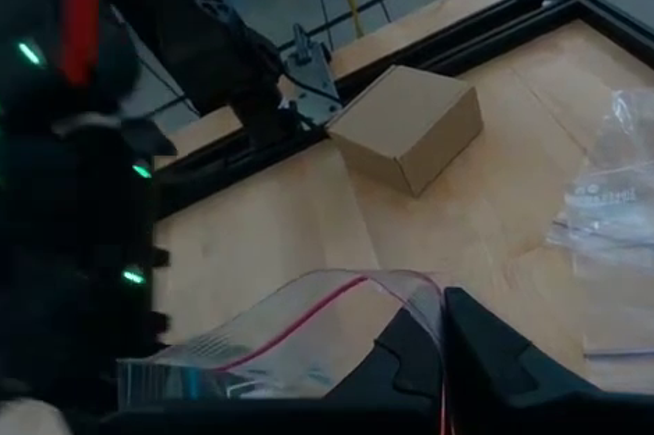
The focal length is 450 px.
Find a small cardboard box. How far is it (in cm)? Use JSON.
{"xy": [408, 124], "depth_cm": 40.2}
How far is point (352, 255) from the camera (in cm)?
40.1
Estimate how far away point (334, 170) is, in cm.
48.1
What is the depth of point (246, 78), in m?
0.43
